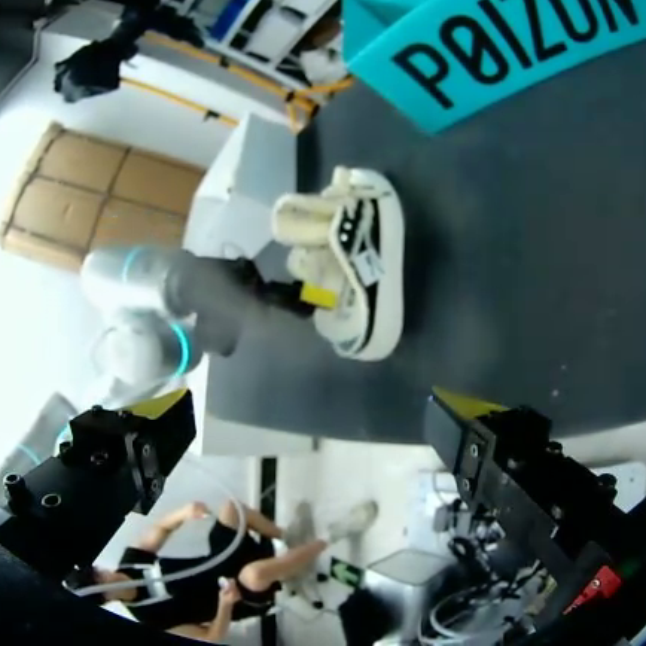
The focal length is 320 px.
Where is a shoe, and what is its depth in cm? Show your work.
Position in the image: (363, 250)
Edges: (323, 189), (395, 346)
Apparent span = √((395 − 323)² + (346 − 189)²) = 173 px
Physical span ≈ 20.3 cm
Distance = focal length × physical span ÷ apparent span = 320 × 20.3 ÷ 173 = 37.5 cm
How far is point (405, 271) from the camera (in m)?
0.358
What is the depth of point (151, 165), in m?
1.595
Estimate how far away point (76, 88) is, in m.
1.019
